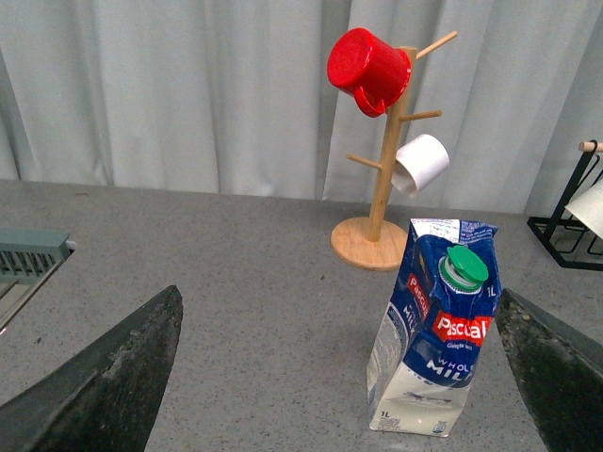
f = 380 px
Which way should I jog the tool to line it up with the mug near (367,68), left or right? Right.
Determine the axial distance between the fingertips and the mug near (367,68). It's 14in.
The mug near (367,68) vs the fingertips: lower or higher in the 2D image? The mug near (367,68) is higher in the 2D image.
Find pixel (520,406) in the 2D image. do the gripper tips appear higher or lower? The gripper tips are higher in the 2D image.
